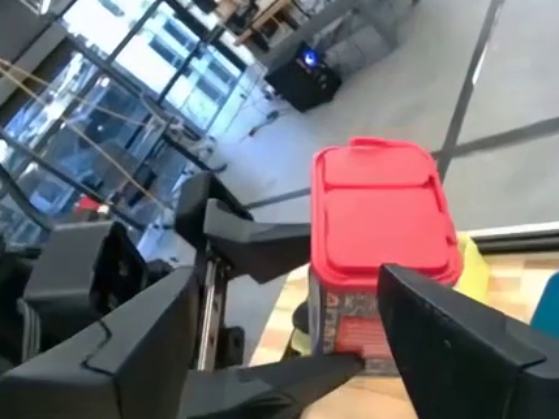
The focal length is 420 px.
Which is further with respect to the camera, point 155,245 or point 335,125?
point 155,245

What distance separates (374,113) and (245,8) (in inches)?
63.00

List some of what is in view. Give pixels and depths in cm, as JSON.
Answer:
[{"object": "tin", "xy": [383, 225], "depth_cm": 14.5}]

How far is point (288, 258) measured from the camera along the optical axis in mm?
239

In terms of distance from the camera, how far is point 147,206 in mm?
4481

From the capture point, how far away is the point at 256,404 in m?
0.178

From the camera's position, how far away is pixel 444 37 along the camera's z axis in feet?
9.247

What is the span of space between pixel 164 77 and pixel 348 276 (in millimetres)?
4957

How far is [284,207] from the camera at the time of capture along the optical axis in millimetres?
3085

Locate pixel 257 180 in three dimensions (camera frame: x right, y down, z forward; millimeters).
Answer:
(-204, -262, 3826)

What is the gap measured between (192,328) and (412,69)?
309.2 centimetres

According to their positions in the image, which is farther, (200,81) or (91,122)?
(200,81)

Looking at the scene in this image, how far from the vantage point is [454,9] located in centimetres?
294.5

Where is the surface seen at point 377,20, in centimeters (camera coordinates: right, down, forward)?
(71.5, -139.6, 318.8)

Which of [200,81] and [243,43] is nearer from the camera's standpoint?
[243,43]

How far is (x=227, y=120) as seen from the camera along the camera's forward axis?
5022 millimetres

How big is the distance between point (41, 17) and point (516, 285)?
4956 millimetres

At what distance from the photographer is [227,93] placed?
501.7 cm
